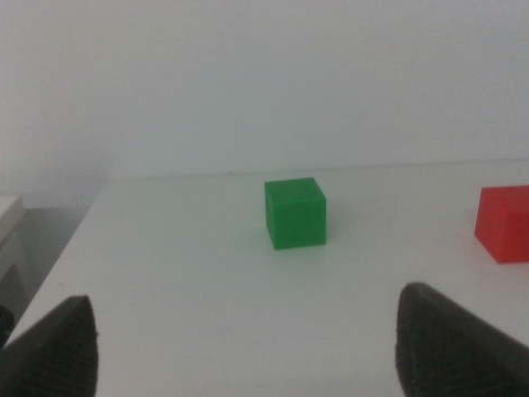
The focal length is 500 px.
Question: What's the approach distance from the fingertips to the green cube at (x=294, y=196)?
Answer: About 33.5 cm

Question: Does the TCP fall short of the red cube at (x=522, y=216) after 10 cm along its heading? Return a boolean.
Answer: True

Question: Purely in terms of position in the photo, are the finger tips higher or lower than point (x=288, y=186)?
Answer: Lower

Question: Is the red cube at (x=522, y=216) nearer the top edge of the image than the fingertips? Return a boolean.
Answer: True

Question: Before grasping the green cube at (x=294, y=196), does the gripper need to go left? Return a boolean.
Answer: False

